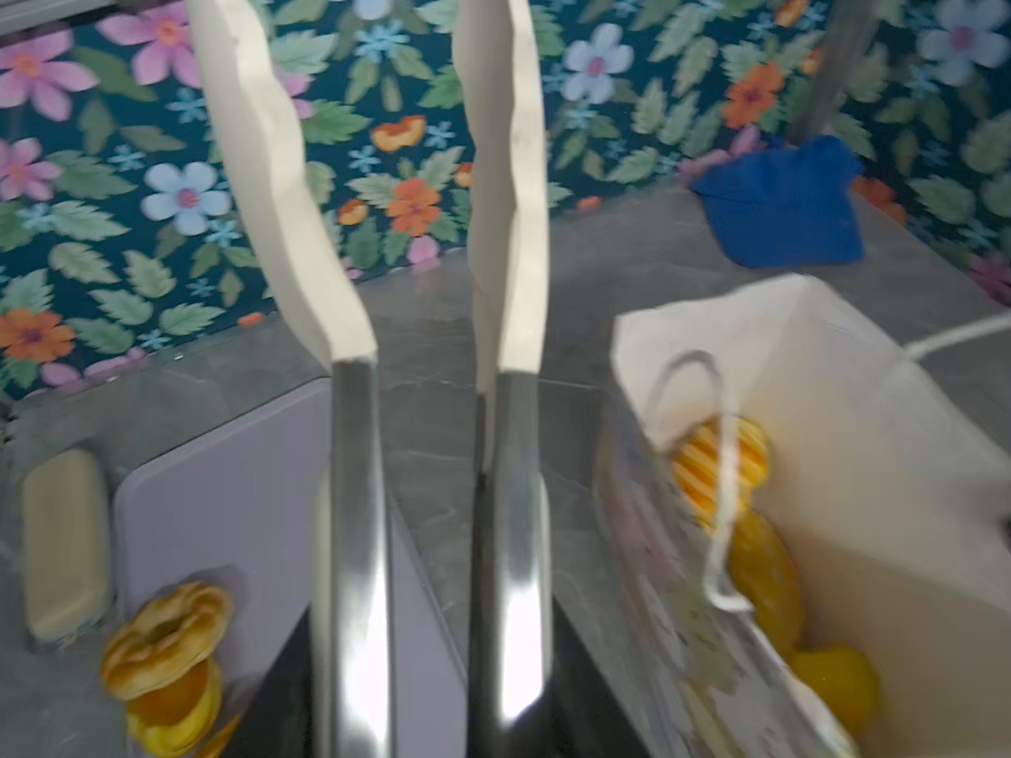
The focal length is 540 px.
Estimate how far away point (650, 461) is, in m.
0.27
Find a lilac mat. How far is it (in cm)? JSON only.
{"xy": [230, 489], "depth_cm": 56.8}
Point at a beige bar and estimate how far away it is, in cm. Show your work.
Location: (63, 546)
Edge pixels: (63, 452), (66, 639)
Size in pixels = sqrt((66 - 63)**2 + (639 - 452)**2) = 187 px
Real size ~ 17.5 cm
Depth = focal length * real size / size in pixels = 540 * 17.5 / 187 = 50.5 cm
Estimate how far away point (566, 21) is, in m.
0.60
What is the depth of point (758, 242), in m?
0.66
